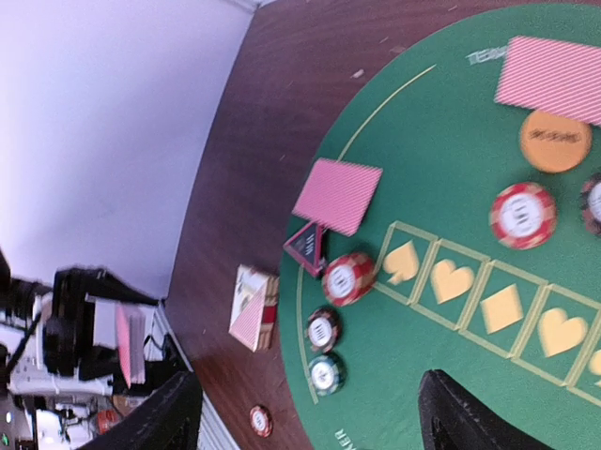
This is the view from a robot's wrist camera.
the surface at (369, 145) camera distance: 290 mm.
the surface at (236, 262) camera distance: 444 mm.
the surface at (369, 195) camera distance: 276 mm.
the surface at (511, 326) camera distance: 174 mm.
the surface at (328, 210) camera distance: 305 mm.
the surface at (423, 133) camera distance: 247 mm.
